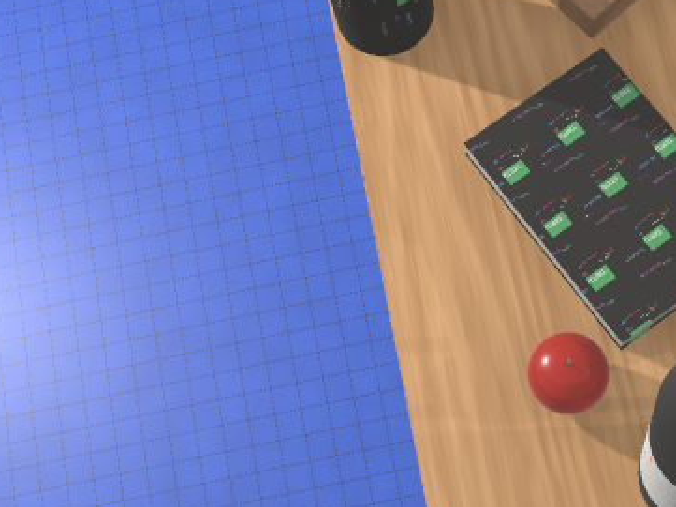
distance camera the spot at (x=585, y=294)
Answer:
1.27 metres.
Is the spot at (x=345, y=148) nearer than 5 metres to the camera or not? Answer yes or no.
Answer:
Yes.
Estimate the distance between the camera and the spot at (x=349, y=384).
Answer:
2.26 metres.
Compute the norm of the vector from the spot at (x=349, y=384) to the spot at (x=321, y=57).
Answer:
0.52 metres.
At what distance from the camera does the spot at (x=44, y=223) appear?
Answer:
2.40 metres.
